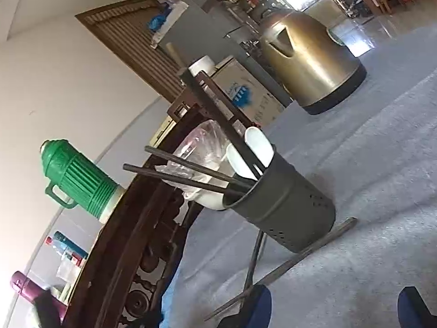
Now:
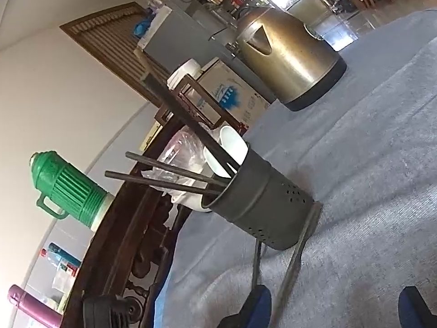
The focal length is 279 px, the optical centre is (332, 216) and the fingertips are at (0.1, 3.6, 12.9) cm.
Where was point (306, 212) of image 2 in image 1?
[329, 218]
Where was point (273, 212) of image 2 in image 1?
[296, 216]
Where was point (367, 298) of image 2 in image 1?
[388, 305]
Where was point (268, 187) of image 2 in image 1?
[293, 190]
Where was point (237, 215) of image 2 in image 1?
[259, 217]
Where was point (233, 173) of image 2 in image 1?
[259, 175]
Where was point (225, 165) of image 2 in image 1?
[252, 167]
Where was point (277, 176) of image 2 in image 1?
[301, 180]
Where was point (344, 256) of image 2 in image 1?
[365, 263]
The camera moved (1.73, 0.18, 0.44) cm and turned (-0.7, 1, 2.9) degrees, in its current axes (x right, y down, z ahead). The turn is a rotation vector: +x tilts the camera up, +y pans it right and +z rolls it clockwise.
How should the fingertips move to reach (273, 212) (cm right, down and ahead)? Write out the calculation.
In image 1: (296, 216)
Lens distortion: small
Corrected for the turn = (296, 216) rotated by (0.7, -1, -2.9) degrees = (291, 215)
Shift in x = 291 - 273 = 18 px
Pixels from centre = 291 - 332 = -41 px
Depth = (focal length * move right - pixels from centre * move ahead) / shift = (279 * 1.73 - (-41) * 0.44) / 18 = (482.67 - (-18.04)) / 18 = 500.71 / 18 = 27.8 cm
Right of the camera = (x - centre x) * depth / focal length = (273 - 332) * 27.8 / 279 = -5.9 cm
Down from the camera = (y - centre y) * depth / focal length = (212 - 216) * 27.8 / 279 = -0.4 cm
Offset = (right, down, depth) - fingertips = (-5.9, -0.4, 27.8) - (0.1, 3.6, 12.9) = (-6.0, -4.0, 14.9) cm
Between the fingers? no
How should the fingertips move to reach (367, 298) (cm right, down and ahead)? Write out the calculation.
In image 1: (388, 305)
Lens distortion: too large to triangulate
Depth: about 20.6 cm
Right of the camera: about 2.6 cm
Down from the camera: about 6.3 cm
Offset = (right, down, depth) - fingertips = (2.6, 6.3, 20.6) - (0.1, 3.6, 12.9) = (2.5, 2.7, 7.7) cm
Between the fingers? no
